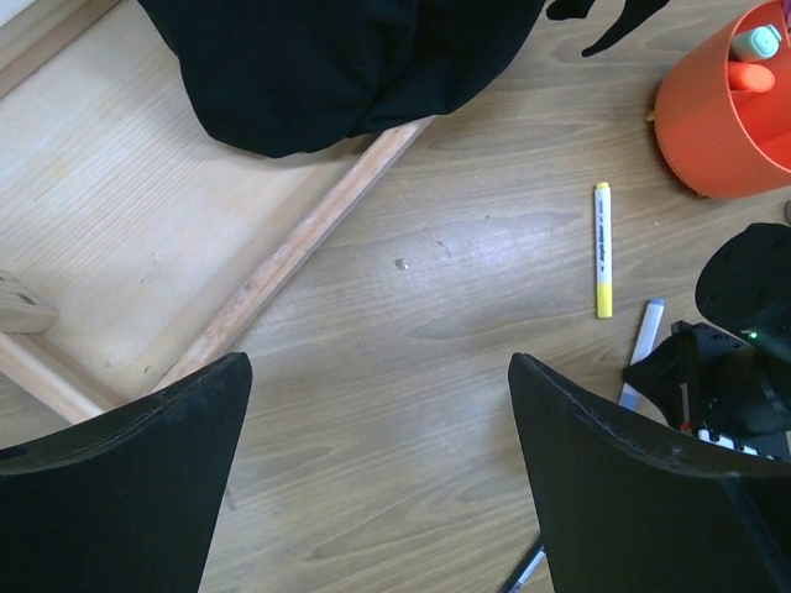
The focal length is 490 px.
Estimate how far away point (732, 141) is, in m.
0.381
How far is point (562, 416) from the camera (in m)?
0.103
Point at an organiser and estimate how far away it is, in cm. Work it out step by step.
Position in the image: (723, 117)
Edges: (721, 30), (721, 198)
Size in pixels = 198 − 30 = 168 px
Actual size ≈ 13.9 cm
Distance = focal length × actual size / size in pixels = 490 × 13.9 / 168 = 40.5 cm
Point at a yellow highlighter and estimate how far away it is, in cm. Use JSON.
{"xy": [602, 247], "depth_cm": 43.1}
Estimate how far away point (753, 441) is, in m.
0.307
